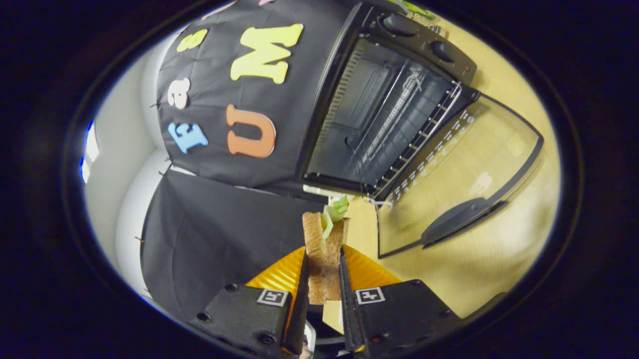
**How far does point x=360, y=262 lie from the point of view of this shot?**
0.102 metres.

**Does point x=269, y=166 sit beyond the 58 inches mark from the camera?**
Nope.

